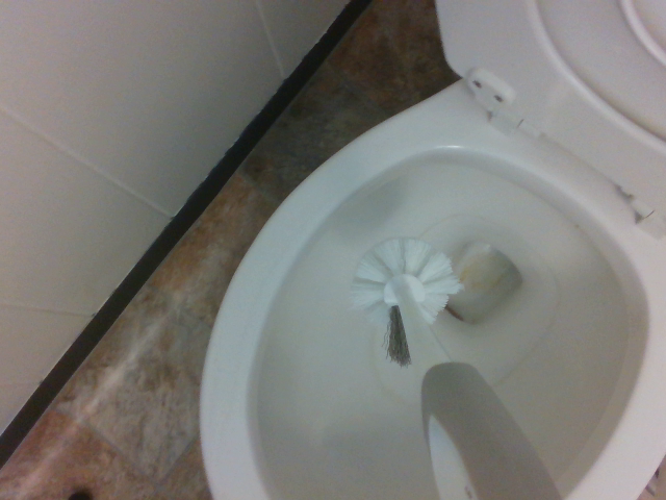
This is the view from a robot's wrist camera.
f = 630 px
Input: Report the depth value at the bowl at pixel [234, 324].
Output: ~50.9 centimetres
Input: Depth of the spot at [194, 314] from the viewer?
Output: ~89.4 centimetres
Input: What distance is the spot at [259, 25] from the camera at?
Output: ~69.5 centimetres
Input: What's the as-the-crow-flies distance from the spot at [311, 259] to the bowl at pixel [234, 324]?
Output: ~9.6 centimetres
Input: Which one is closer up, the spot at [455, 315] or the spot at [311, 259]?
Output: the spot at [311, 259]
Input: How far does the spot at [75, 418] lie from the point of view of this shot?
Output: ~88.2 centimetres
